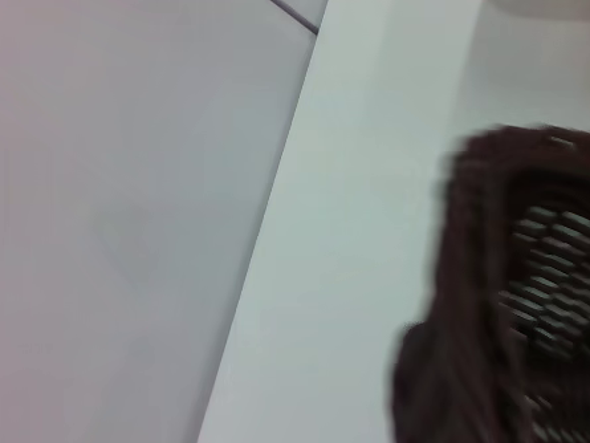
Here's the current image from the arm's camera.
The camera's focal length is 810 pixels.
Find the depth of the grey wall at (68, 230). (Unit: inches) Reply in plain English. The depth of the grey wall at (68, 230) is 19.4 in.
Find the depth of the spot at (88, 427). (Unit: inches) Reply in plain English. The depth of the spot at (88, 427) is 20.7 in.
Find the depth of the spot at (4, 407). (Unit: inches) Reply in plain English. The depth of the spot at (4, 407) is 19.2 in.
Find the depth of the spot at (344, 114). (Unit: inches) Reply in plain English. The depth of the spot at (344, 114) is 21.4 in.
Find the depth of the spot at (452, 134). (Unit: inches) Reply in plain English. The depth of the spot at (452, 134) is 18.7 in.
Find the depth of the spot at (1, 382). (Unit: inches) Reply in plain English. The depth of the spot at (1, 382) is 19.0 in.
